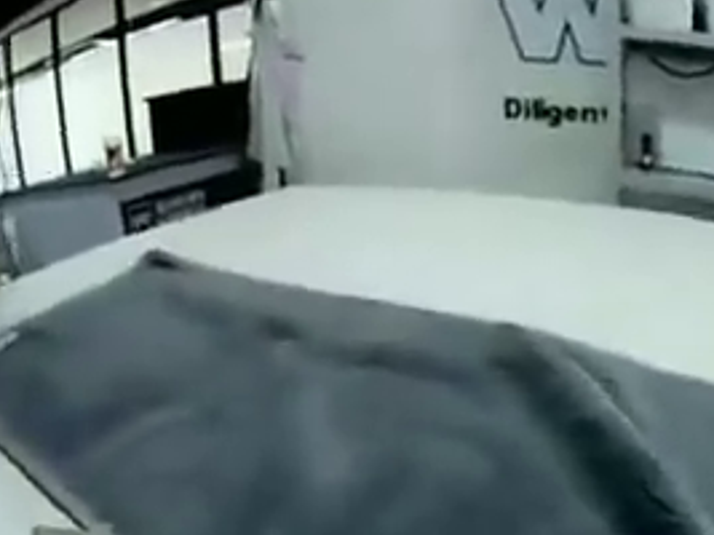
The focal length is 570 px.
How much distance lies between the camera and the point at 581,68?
2.446m

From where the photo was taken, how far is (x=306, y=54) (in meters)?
2.859

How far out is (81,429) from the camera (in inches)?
12.60

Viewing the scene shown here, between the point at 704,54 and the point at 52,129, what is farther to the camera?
the point at 52,129

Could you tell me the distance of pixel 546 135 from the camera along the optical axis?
102.56 inches

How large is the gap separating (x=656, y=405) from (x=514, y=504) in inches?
5.12

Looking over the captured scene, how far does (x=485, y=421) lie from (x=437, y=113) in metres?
2.643

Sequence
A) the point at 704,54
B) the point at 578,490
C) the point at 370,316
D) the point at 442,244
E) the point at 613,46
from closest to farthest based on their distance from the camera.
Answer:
the point at 578,490 → the point at 370,316 → the point at 442,244 → the point at 613,46 → the point at 704,54

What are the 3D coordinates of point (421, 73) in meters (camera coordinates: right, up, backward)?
(0.323, 0.990, -2.741)

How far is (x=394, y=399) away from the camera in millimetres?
334

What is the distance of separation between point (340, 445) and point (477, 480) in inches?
3.03

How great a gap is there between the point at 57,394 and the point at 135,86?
182.87 inches

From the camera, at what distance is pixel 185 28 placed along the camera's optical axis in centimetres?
398.5

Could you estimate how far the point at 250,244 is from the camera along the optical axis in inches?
31.43

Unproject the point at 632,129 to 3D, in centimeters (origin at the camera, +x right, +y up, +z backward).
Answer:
(127.3, 68.9, -238.3)

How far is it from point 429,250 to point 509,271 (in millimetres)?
132

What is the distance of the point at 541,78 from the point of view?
2547 millimetres

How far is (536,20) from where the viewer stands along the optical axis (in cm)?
247.6

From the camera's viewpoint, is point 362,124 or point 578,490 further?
point 362,124

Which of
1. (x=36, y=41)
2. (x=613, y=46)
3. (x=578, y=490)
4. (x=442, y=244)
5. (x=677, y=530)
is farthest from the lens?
(x=36, y=41)

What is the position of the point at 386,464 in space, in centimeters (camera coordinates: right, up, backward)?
(1.5, -9.9, -27.3)

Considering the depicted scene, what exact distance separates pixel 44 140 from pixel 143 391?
230.26 inches

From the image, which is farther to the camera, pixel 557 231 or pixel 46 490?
pixel 557 231
